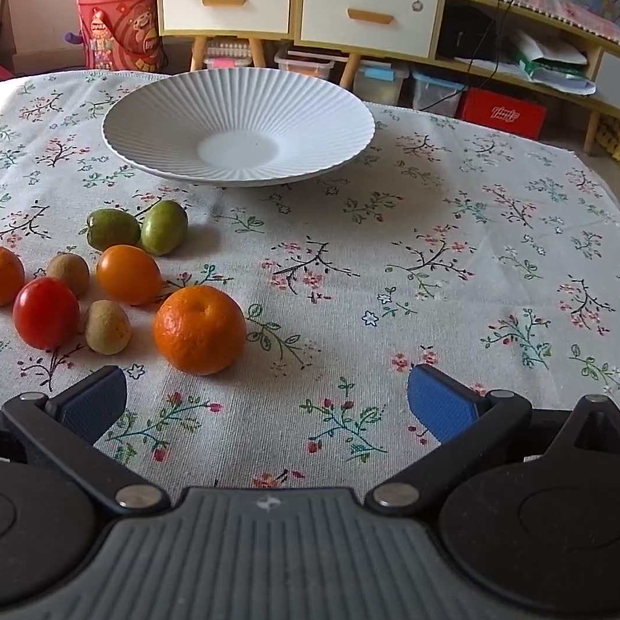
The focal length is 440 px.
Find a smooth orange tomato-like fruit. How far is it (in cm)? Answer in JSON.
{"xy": [128, 275], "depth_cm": 21.8}
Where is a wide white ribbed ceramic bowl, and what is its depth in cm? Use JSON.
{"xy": [238, 133], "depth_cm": 36.4}
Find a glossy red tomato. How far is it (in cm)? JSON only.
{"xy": [46, 313], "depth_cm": 19.2}
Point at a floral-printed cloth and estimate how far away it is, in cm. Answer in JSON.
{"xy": [446, 244], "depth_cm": 28.2}
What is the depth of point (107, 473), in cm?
6.1
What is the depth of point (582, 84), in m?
0.94
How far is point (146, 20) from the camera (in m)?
1.12
